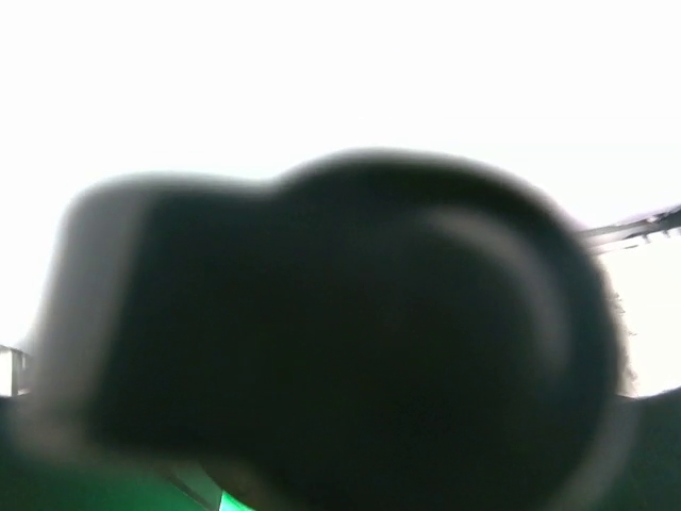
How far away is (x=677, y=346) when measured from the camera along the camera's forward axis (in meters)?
0.430

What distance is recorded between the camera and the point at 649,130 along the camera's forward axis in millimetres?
301

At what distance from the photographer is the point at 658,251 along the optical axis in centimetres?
47.0

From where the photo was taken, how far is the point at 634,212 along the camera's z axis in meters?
0.459

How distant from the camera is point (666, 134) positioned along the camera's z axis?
31.2cm

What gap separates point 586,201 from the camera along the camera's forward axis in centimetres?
40.5
